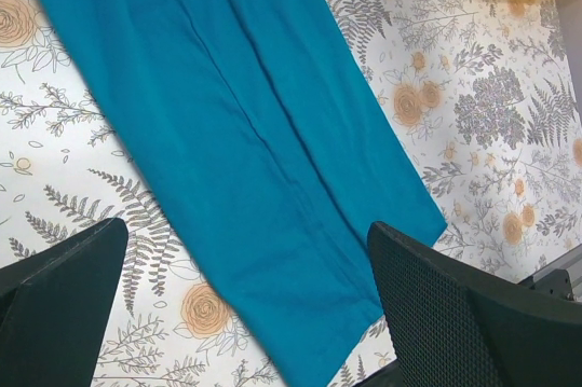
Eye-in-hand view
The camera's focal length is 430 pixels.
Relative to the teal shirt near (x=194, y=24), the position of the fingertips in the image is lower.
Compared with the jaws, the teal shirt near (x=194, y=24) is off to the left.
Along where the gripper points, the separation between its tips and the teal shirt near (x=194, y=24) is 21 centimeters.
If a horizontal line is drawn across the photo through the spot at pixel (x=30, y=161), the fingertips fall below it.
